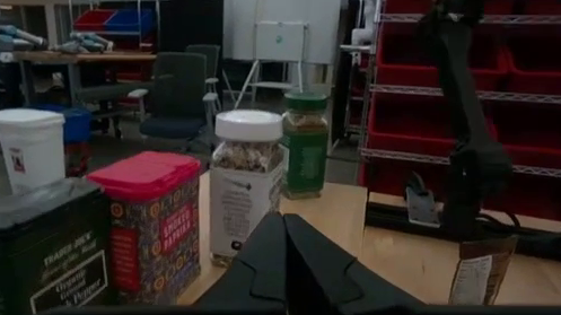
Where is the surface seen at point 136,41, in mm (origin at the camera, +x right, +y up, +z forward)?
(-1945, 1561, 4798)

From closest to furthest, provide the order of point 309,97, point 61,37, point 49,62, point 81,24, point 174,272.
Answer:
point 174,272
point 309,97
point 49,62
point 81,24
point 61,37

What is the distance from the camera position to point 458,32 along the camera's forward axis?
66.1 cm

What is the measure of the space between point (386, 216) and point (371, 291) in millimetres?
658

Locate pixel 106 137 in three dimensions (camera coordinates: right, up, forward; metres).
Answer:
(-2.007, 0.235, 4.067)

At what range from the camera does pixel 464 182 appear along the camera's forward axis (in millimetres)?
615

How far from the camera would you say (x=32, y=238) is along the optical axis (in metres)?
0.14

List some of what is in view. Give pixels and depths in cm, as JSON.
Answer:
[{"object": "tins", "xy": [154, 233], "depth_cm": 18.4}]

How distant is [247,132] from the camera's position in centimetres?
22.6

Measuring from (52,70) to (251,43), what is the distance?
269.5 centimetres

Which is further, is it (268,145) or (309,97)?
(309,97)

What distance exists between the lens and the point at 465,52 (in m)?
0.66

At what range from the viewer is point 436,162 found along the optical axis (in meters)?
1.88

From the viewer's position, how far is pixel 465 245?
0.37m

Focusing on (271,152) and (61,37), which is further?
(61,37)

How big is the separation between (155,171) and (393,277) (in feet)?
1.42

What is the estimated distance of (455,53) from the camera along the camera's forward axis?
0.65m

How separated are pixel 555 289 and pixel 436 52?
405 mm
